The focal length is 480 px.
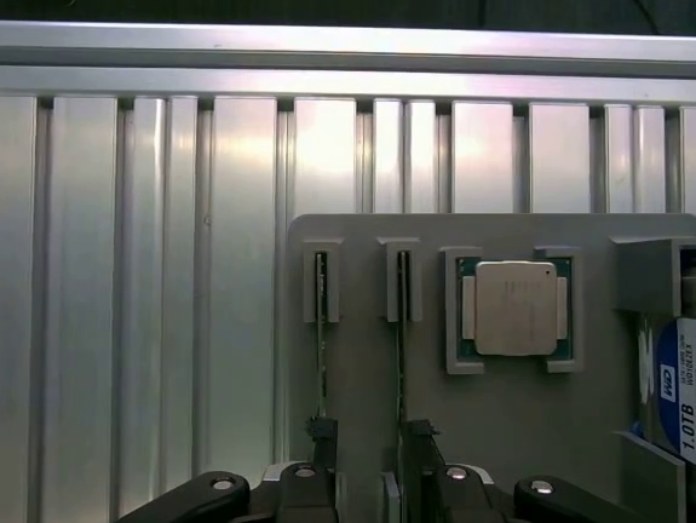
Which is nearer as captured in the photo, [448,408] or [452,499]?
[452,499]

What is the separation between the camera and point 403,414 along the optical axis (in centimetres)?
21.4

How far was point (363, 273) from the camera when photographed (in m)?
0.229

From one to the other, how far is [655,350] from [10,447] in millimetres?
308

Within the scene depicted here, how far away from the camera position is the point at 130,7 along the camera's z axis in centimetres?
108.1

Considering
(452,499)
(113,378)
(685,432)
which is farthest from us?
(113,378)

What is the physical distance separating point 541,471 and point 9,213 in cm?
28.9

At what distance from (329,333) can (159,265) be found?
9.1 centimetres

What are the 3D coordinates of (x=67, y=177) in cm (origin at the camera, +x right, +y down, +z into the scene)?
(-13.9, -4.2, 23.4)

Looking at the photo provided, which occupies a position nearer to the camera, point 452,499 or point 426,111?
point 452,499

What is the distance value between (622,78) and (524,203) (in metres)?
0.089

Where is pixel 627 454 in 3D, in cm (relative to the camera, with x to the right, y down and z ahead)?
(13.4, 9.2, 22.6)

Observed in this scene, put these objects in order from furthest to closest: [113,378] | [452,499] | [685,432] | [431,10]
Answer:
[431,10] → [113,378] → [685,432] → [452,499]

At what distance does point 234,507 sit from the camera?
107 mm

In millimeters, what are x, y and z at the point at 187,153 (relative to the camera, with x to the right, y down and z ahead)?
(-81, -54, 237)

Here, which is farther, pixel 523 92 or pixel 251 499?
pixel 523 92

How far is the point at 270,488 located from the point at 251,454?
12.7cm

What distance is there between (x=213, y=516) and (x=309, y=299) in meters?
0.112

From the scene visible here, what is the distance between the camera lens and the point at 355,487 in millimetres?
225

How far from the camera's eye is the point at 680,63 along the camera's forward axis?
0.245 meters

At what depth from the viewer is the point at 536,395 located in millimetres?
229

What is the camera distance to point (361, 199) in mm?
241

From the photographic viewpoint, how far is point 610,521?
9.5cm
